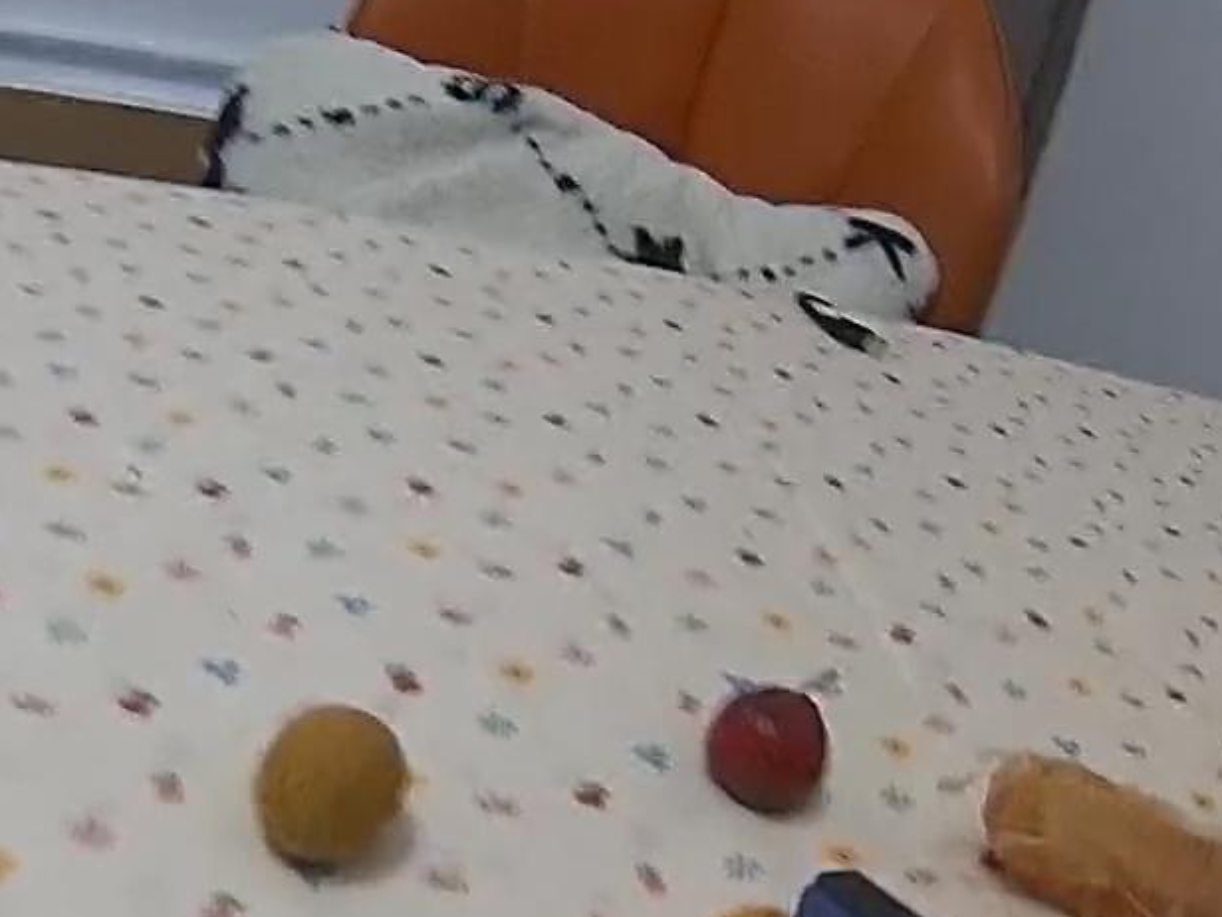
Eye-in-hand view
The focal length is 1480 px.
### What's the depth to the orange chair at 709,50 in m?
1.014 m

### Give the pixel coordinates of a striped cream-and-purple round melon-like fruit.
The camera can't see the striped cream-and-purple round melon-like fruit from here.

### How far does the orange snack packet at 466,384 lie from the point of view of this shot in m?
This image doesn't seem to have an orange snack packet in it.

